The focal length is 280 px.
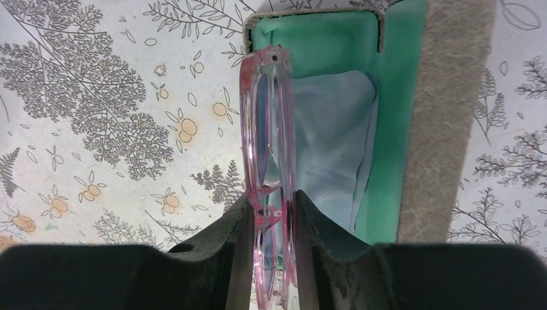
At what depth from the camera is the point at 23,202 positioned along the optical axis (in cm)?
21.8

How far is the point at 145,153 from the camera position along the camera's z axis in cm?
18.7

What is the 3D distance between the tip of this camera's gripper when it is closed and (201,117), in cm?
6.7

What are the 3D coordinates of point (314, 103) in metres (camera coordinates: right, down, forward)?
(0.021, -0.030, 0.153)

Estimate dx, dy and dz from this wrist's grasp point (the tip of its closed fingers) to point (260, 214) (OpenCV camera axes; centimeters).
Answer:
(-0.7, 0.8, -1.7)

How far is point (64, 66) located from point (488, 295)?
0.22m

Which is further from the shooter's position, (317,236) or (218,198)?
(218,198)

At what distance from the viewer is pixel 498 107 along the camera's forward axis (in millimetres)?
151

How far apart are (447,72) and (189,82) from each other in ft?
0.44

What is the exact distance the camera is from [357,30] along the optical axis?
0.14m

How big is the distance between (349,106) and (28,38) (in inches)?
7.60

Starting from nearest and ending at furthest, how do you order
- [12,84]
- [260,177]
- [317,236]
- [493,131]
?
1. [317,236]
2. [260,177]
3. [493,131]
4. [12,84]

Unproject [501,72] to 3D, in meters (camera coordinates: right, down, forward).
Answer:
(0.118, -0.045, 0.144)

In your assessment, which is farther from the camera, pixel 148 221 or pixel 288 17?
pixel 148 221

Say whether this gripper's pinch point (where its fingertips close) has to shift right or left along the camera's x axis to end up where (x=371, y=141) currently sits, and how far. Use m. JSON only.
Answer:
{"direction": "right", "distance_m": 0.052}

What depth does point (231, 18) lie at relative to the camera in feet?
0.48

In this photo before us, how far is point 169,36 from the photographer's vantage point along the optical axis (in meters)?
0.15

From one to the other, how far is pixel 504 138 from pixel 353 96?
0.09 metres

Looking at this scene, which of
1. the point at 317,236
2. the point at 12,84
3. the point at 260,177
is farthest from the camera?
the point at 12,84

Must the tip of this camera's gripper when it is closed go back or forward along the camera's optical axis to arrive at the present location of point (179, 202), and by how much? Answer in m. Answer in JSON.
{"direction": "forward", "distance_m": 0.052}

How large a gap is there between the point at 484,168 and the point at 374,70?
0.10 metres

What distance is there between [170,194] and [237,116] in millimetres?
78

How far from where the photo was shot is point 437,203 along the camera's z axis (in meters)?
0.09

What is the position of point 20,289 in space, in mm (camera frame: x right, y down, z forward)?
(-28, 14, 31)

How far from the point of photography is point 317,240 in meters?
0.08

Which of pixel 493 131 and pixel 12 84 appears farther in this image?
pixel 12 84

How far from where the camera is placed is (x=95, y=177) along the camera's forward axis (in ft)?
0.66
